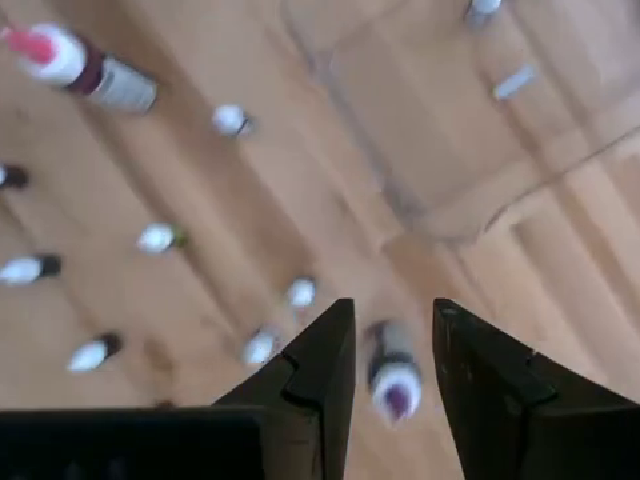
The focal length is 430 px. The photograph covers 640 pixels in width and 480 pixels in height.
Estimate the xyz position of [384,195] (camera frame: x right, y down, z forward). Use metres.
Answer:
(0.051, -0.034, 0.330)

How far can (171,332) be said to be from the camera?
35.4 centimetres

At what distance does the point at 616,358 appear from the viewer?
12.87 inches

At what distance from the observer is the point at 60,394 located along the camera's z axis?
0.366 metres

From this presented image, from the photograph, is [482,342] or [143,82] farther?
[143,82]

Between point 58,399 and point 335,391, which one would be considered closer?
point 335,391

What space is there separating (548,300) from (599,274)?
45mm

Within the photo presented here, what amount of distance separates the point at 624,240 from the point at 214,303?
1.073 feet

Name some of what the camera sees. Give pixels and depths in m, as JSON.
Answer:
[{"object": "purple-capped bottle", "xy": [392, 380], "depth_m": 0.246}]

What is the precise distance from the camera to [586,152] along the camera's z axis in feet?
1.033

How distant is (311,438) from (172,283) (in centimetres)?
31.6

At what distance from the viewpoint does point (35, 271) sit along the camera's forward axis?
329mm

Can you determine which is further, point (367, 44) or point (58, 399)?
point (58, 399)

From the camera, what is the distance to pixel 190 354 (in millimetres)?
354

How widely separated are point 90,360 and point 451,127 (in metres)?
0.316

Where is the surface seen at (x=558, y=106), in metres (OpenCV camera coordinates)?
(0.181, -0.102, 0.313)

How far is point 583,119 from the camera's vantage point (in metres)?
0.313

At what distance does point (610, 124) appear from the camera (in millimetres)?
311
